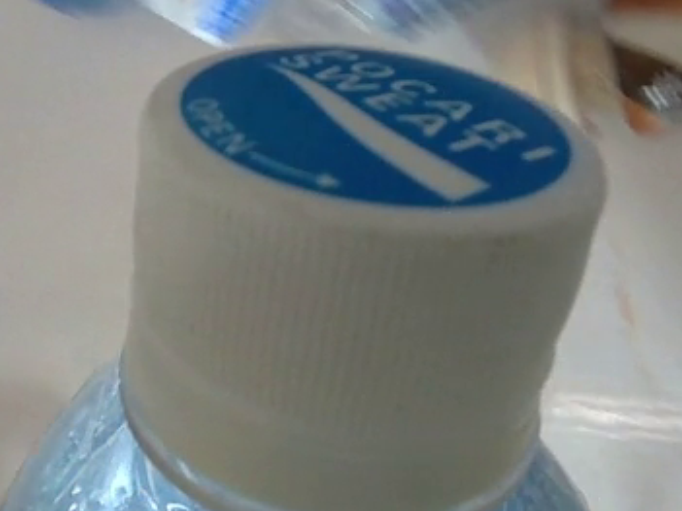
Need to know the nearer one: the white-capped Pocari Sweat bottle located at [348, 325] or the point at [626, 389].
Answer: The white-capped Pocari Sweat bottle located at [348, 325] is nearer.
Need to know the nearer one: the point at [362, 480] or the point at [127, 199].
Answer: The point at [362, 480] is nearer.
Estimate the distance from the camera to the point at [405, 459]. Use m.
Answer: 0.068 m from the camera.
distance from camera to the point at [160, 492], in m?
Answer: It's about 0.073 m away.
What is the Euclidean distance between the white-capped Pocari Sweat bottle located at [348, 325] and the point at [405, 459], in m?
Answer: It's about 0.015 m.
